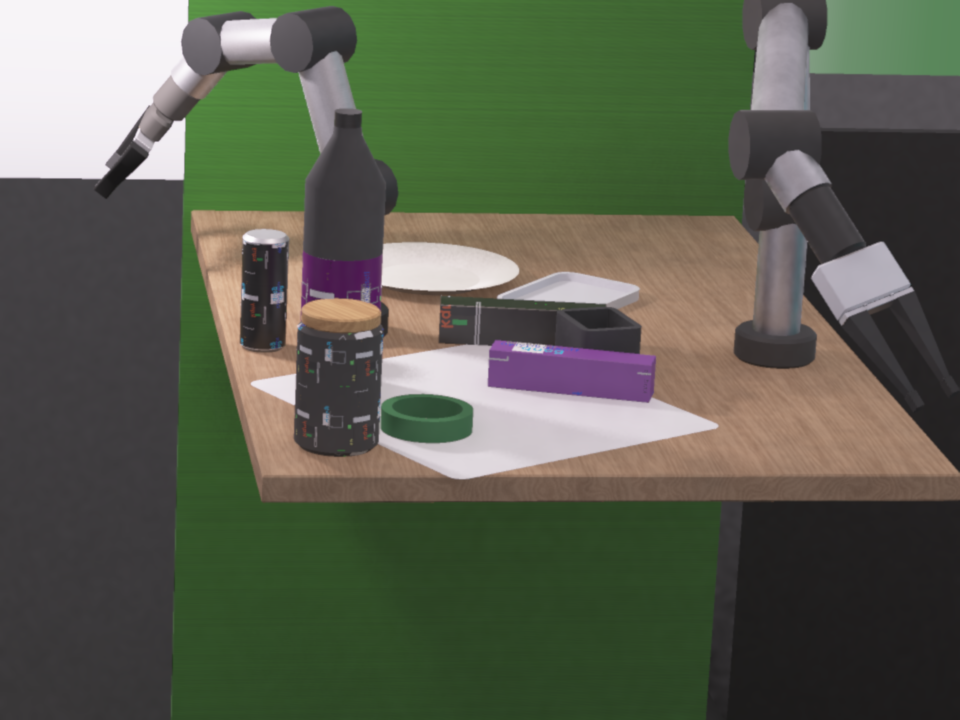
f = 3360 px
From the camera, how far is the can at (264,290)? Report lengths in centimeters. 381 centimetres
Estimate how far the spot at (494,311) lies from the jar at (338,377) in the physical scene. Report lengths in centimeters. 47 centimetres
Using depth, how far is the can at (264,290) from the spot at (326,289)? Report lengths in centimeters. 17 centimetres
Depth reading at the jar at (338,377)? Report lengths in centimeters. 346 centimetres
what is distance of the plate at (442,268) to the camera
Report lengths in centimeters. 421 centimetres
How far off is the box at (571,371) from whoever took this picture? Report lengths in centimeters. 373 centimetres
